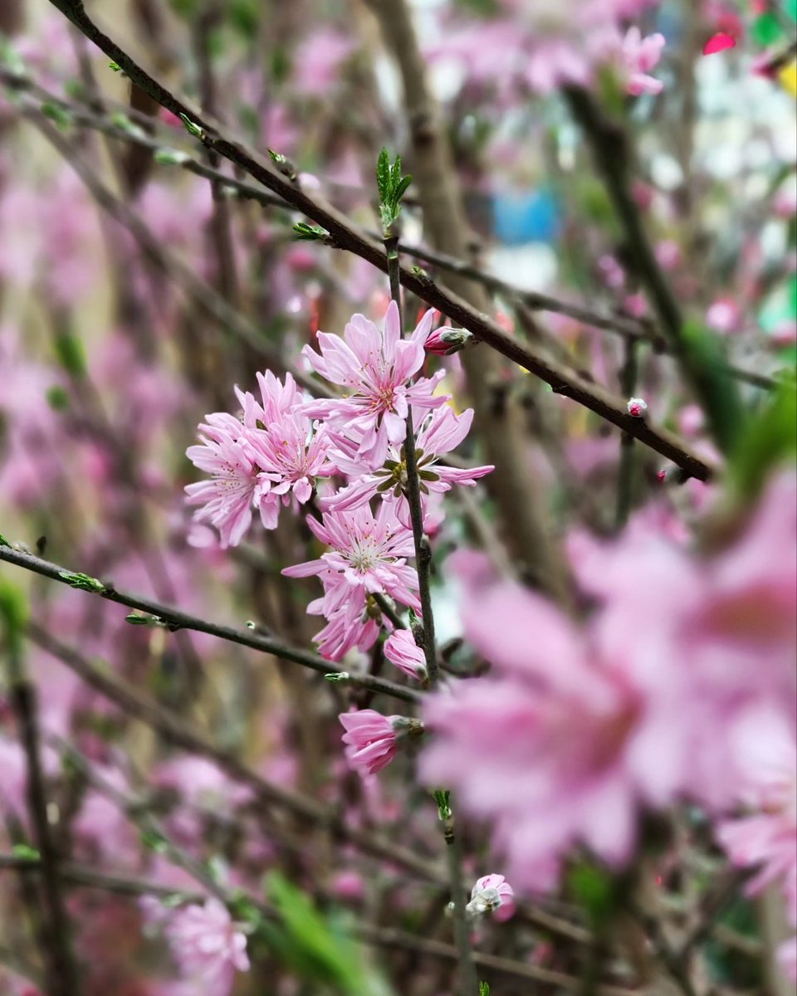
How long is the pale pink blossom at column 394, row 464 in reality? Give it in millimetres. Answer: Estimated 41 mm.
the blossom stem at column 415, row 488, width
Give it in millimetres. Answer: I'd put it at 3 mm.
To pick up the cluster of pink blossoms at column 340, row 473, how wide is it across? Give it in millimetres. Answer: I'd estimate 74 mm.
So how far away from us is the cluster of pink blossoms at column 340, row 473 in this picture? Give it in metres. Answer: Around 0.360 m.
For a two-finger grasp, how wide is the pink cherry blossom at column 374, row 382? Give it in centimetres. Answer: About 4.0 cm, judging by the image.
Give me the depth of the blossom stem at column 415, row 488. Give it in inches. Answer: It's 13.2 in away.
